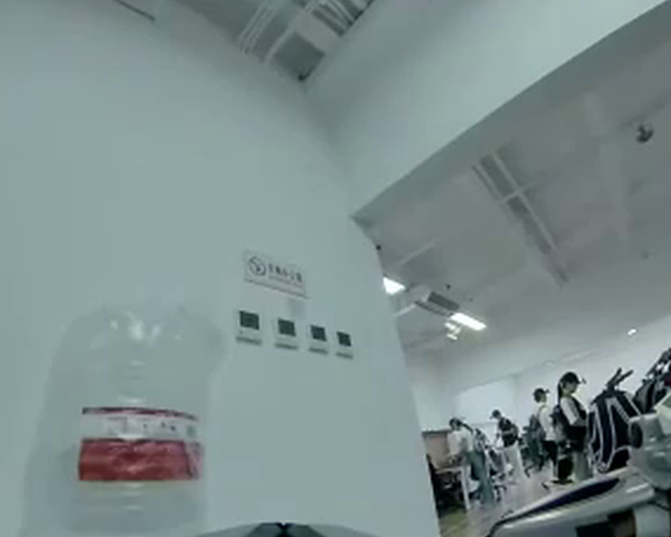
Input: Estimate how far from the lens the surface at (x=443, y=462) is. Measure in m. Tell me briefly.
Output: Seen from the camera, the surface at (x=443, y=462) lies at a depth of 5.46 m.
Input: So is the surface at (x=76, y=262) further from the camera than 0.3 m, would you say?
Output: Yes.
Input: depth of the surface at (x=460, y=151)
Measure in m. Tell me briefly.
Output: The camera sees the surface at (x=460, y=151) at a depth of 1.58 m.
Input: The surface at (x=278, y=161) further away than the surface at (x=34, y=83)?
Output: Yes.
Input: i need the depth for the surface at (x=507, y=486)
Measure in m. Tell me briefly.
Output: The range from the camera to the surface at (x=507, y=486) is 5.08 m.
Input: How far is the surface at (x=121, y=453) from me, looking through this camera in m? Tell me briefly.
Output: From the lens, the surface at (x=121, y=453) is about 0.37 m away.
